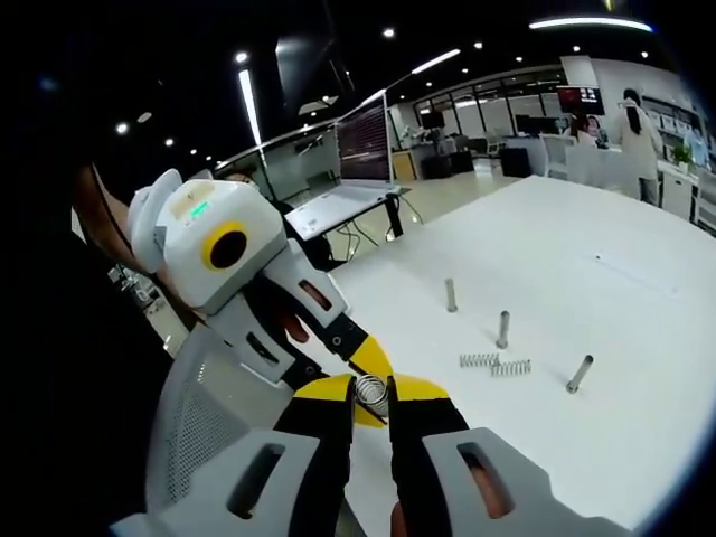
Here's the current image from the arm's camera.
camera distance point column 289, row 215 minus point column 319, row 209 (centimetres) = 10.5
depth of point column 367, row 477 (centimetres) = 17.9
which nearer point column 247, row 378 vs point column 294, row 134 = point column 247, row 378
farther one between point column 567, row 216 and point column 461, row 405 = point column 567, row 216
Euclidean distance point column 289, row 215 to point column 367, row 477 (centimetres) = 73.0
Distance (point column 247, row 378, point column 567, row 216) (centimetres) = 81.6
